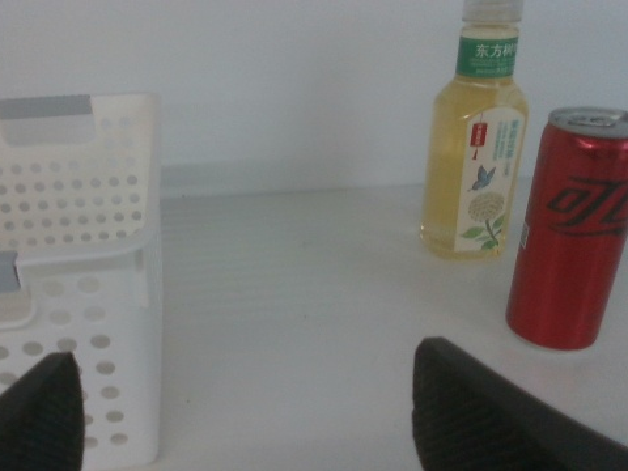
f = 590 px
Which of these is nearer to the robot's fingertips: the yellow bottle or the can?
That's the can.
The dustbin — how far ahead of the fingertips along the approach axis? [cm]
36.3 centimetres ahead.
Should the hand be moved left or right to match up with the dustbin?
Left, judging by the image.
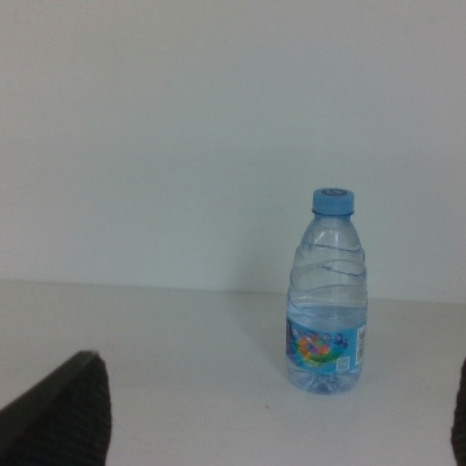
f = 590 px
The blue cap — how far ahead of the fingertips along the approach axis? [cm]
31.9 centimetres ahead.
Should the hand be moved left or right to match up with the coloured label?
Right, judging by the image.
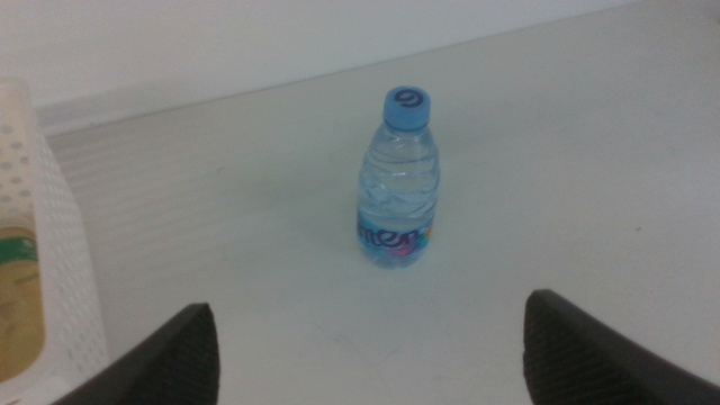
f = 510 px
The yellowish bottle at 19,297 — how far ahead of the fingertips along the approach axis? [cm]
22.5 centimetres ahead.
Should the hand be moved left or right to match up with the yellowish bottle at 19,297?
Left, judging by the image.
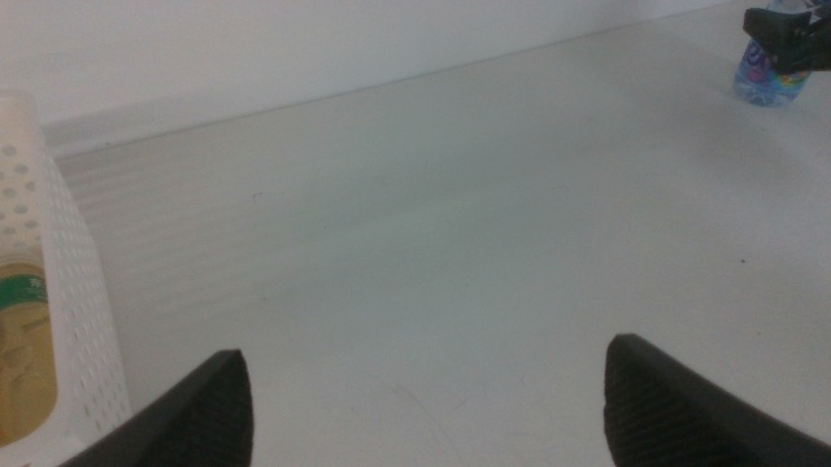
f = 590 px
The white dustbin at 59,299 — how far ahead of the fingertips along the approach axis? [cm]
16.4 centimetres ahead.
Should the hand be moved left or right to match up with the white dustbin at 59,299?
Left, judging by the image.
